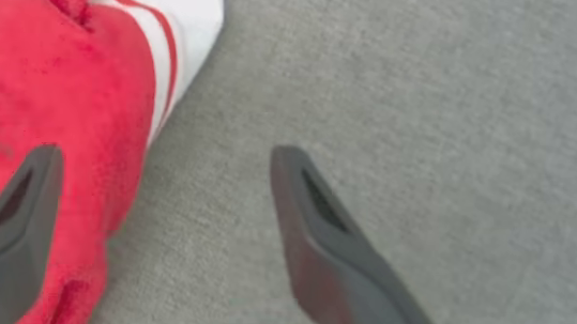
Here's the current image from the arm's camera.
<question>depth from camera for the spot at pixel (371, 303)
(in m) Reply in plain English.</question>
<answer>Seen from the camera, the spot at pixel (371, 303) lies at a depth of 0.079 m.</answer>
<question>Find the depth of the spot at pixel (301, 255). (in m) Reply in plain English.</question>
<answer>The spot at pixel (301, 255) has a depth from the camera of 0.090 m.</answer>
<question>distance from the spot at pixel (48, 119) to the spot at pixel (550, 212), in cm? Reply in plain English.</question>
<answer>Between the spot at pixel (48, 119) and the spot at pixel (550, 212), the distance is 18.1 cm.</answer>
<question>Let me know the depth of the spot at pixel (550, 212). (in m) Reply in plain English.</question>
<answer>In camera coordinates, the spot at pixel (550, 212) has a depth of 0.215 m.</answer>
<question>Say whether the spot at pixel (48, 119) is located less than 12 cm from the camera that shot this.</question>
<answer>no</answer>
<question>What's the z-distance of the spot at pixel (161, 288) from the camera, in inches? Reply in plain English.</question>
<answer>Relative to the camera, the spot at pixel (161, 288) sits at a depth of 7.5 in.</answer>
